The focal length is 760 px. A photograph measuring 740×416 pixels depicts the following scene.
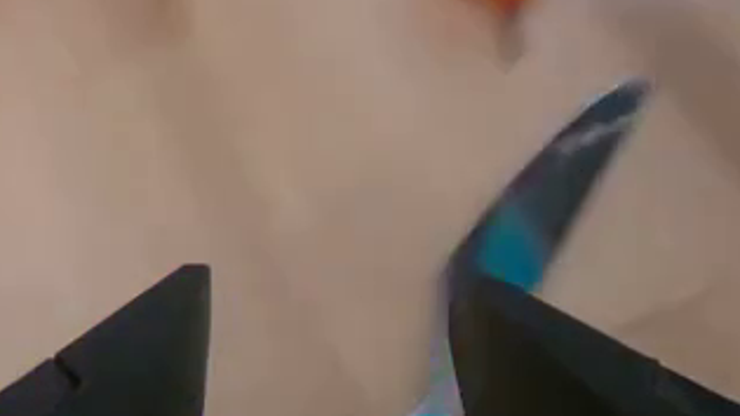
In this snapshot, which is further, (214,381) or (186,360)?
(214,381)

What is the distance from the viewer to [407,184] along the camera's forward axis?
18.0cm

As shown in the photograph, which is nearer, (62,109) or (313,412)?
(313,412)

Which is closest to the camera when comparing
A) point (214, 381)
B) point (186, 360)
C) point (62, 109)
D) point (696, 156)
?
point (186, 360)

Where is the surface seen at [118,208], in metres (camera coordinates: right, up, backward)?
(-0.056, 0.000, -0.164)

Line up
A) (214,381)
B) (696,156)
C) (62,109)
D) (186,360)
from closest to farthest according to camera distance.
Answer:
(186,360), (214,381), (62,109), (696,156)

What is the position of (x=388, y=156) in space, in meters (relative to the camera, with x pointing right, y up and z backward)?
(0.004, 0.012, -0.183)

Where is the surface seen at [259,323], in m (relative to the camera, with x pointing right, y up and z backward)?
(-0.023, -0.024, -0.158)

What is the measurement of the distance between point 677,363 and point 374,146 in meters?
0.08

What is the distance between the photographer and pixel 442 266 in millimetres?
172

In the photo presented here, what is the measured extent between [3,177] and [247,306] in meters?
0.06

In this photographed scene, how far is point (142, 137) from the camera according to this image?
0.568 feet

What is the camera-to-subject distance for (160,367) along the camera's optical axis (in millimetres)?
75

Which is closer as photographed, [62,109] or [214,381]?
[214,381]

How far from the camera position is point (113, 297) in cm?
15.4

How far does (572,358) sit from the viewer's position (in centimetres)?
8.0

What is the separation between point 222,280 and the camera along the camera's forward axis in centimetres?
16.0

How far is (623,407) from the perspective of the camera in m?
0.07

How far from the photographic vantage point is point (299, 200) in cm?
17.3

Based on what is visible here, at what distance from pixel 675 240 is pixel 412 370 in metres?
0.07

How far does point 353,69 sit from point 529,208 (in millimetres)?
55

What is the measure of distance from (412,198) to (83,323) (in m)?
0.08
